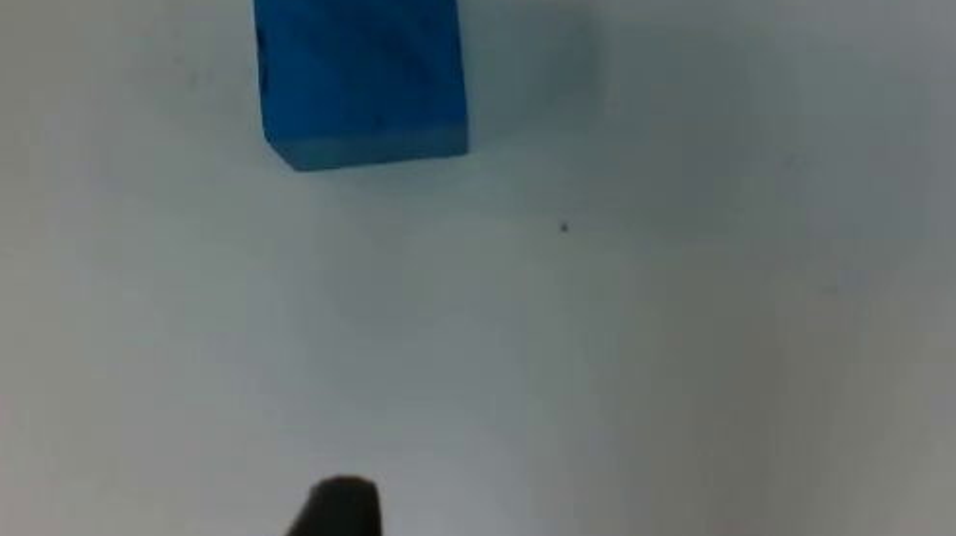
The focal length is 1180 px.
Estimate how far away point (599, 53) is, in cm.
33.6
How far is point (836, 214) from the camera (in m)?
0.327
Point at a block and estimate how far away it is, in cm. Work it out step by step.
Pixel: (358, 12)
Edges: (260, 57), (459, 38)
Apparent span = sqrt((459 - 260)^2 + (57 - 38)^2) = 200 px
Physical span: about 4.9 cm
Depth = focal length * physical span / apparent span = 1180 * 4.9 / 200 = 28.9 cm
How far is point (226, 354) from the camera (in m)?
0.331
